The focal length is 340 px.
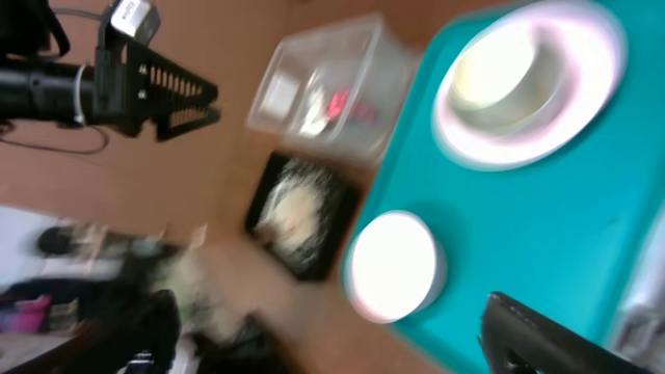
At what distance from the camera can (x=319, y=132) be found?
2.082 feet

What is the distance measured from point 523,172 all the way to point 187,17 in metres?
0.87

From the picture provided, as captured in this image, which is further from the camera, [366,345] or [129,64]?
[366,345]

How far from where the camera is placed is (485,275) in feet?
1.14

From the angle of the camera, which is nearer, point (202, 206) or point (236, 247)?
point (236, 247)

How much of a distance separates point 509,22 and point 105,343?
49.3 cm

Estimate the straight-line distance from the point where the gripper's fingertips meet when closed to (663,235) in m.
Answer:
0.21

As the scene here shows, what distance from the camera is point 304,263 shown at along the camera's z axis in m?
0.57

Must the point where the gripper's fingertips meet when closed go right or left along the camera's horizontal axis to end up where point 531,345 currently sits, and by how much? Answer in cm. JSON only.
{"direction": "right", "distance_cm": 4.4}

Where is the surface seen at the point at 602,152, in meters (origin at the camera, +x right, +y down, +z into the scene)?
(0.250, -0.031, 0.306)

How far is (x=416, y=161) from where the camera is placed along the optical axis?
1.524ft

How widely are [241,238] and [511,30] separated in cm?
64.5

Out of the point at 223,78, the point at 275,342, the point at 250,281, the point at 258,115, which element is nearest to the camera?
the point at 275,342

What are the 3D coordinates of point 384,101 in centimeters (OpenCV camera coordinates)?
(8.3, -12.6, 50.4)

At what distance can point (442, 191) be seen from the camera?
1.373 feet

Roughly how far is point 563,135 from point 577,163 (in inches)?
1.17

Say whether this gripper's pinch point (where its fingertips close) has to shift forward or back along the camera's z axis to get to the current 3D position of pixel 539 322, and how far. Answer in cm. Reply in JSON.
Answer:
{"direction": "back", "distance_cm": 2.1}

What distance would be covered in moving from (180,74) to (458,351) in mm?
382

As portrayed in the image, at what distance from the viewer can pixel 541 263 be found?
31.4 centimetres

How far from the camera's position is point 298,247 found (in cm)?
59.3

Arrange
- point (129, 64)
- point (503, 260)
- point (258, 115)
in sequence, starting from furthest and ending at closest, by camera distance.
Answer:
point (258, 115), point (503, 260), point (129, 64)

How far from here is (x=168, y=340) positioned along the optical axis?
0.296 feet

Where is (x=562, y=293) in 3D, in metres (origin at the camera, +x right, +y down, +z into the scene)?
(0.206, 0.095, 0.295)

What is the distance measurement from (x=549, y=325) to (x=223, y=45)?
100.8cm

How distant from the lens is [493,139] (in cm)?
36.2

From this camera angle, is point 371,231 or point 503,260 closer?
point 503,260

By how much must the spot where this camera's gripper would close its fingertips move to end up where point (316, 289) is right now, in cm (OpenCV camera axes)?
(-2.1, 12.9, 43.8)
